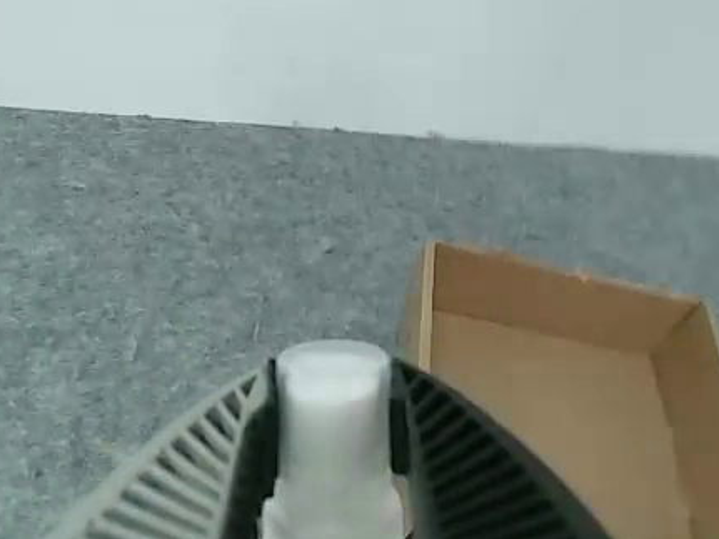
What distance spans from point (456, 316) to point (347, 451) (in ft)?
1.109

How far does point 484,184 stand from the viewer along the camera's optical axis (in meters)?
0.561

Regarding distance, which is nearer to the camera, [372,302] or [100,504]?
[100,504]

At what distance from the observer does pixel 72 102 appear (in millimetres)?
557

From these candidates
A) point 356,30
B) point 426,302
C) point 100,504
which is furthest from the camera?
point 356,30

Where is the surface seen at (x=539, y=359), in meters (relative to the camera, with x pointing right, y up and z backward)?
(0.108, -0.054, -0.448)

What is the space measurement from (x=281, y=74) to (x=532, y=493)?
0.514 metres

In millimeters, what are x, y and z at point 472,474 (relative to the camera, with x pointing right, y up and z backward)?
(15, -27, -99)

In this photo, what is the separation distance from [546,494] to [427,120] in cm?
54.2

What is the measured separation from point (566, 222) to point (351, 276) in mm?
182

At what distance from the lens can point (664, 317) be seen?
44.5cm

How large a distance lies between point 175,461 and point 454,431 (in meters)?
0.039

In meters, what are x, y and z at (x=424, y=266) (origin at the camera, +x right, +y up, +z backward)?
(0.036, 0.002, -0.419)

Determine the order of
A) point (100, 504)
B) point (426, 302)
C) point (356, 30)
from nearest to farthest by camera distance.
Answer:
point (100, 504) → point (426, 302) → point (356, 30)

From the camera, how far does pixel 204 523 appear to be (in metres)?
0.091

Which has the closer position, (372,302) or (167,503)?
(167,503)

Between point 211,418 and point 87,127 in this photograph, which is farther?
point 87,127

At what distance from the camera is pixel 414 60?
1.887 ft

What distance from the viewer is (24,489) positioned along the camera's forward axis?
0.320 metres

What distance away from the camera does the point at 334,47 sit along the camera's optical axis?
557 mm

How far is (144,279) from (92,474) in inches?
5.04

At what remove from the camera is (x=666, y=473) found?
413 millimetres

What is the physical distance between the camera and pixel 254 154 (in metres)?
0.523
